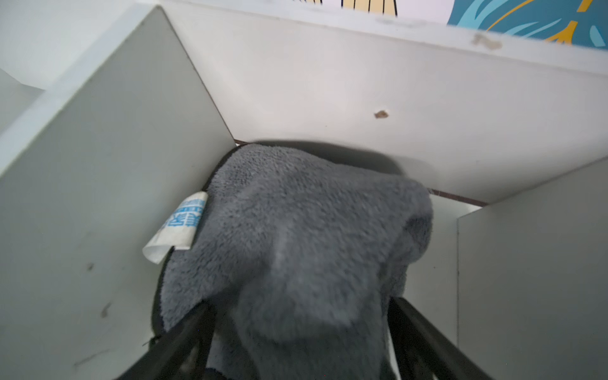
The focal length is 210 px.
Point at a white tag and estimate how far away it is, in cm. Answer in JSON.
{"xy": [176, 232], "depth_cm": 9.6}
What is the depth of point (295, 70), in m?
0.092
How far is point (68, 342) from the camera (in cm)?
7.9
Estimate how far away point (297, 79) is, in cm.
9.6
